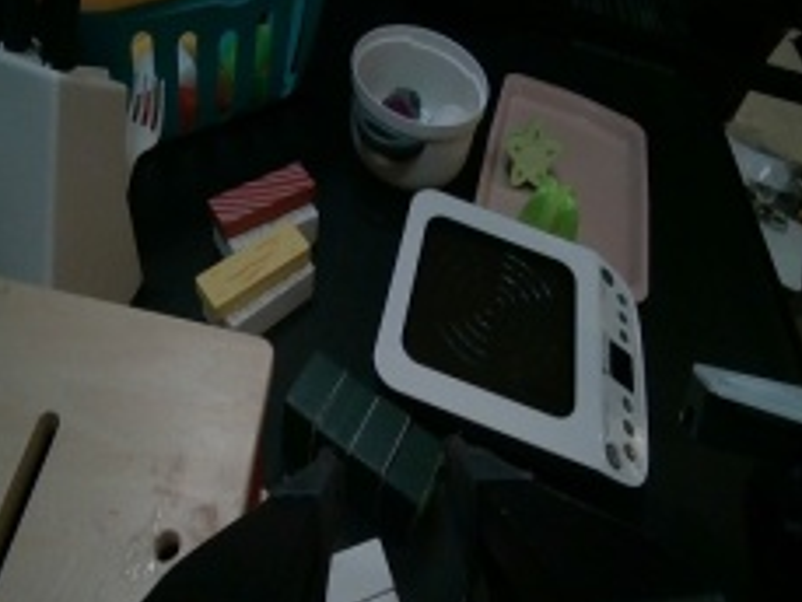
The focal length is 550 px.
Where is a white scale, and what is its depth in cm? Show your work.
Pixel: (499, 323)
Edges: (392, 280), (642, 381)
Span in pixels = sqrt((642 - 392)^2 + (381 - 280)^2) = 270 px
Actual span ≈ 18.6 cm
Depth = focal length * actual span / span in pixels = 550 * 18.6 / 270 = 37.9 cm
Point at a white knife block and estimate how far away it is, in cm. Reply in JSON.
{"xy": [26, 166], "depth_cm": 28.6}
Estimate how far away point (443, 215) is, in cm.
42.6
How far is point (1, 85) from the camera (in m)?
0.278
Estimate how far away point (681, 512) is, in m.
0.379
